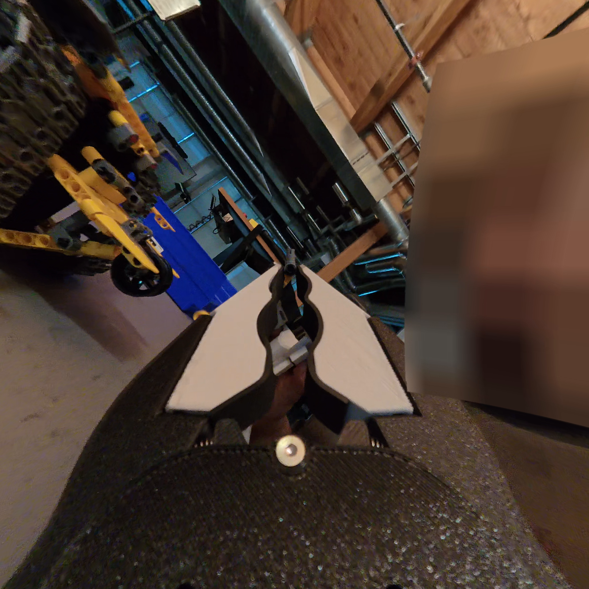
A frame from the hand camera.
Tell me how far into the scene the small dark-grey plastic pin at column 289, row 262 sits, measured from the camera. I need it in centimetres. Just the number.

13.8

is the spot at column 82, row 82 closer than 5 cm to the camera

Nope

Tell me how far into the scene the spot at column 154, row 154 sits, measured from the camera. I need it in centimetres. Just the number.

19.3

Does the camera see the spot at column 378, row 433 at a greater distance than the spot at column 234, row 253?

Nope

